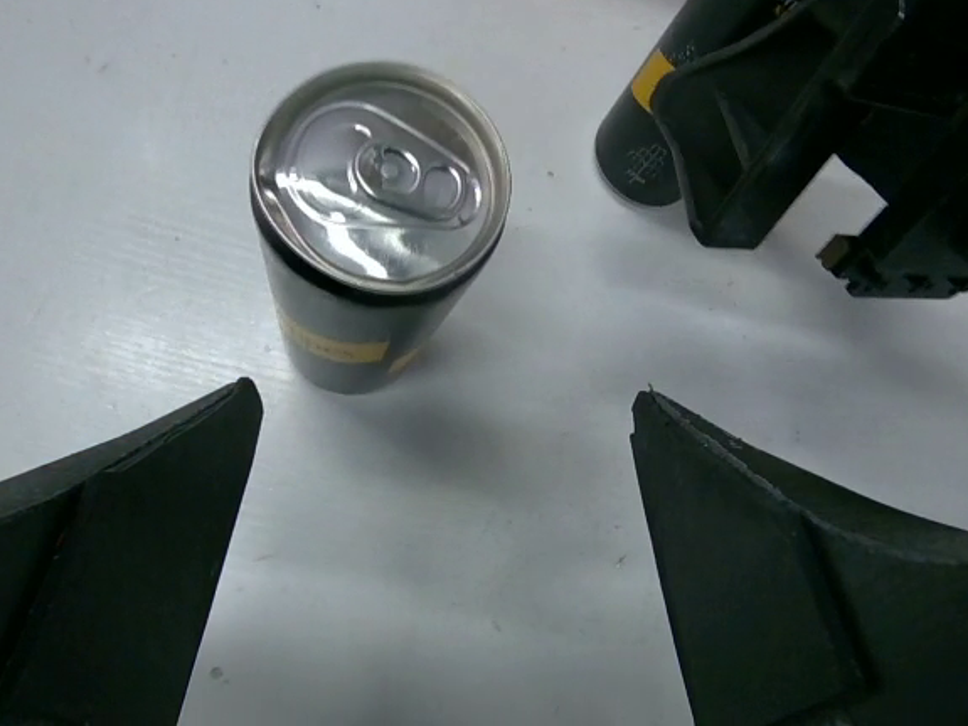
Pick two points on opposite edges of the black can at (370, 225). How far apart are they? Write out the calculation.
Real span ≈ 5.5 cm
Edges: (261, 250), (509, 194)
Span in pixels = √((509 - 261)² + (250 - 194)²) = 254 px
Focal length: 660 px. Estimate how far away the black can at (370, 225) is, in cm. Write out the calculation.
Distance = focal length · real span / span in pixels = 660 · 5.5 / 254 = 14.3 cm
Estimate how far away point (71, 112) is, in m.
0.278
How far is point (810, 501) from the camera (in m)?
0.084
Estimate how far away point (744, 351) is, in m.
0.318
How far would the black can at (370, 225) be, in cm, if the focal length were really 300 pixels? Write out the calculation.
Distance = focal length · real span / span in pixels = 300 · 5.5 / 254 = 6.5 cm
